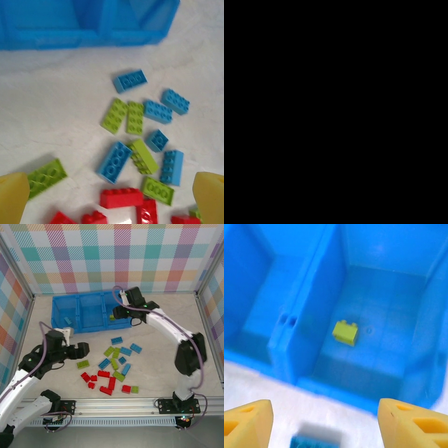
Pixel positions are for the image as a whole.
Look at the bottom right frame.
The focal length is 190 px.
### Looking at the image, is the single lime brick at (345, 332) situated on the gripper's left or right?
right

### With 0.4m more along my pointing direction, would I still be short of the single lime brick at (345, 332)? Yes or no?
no

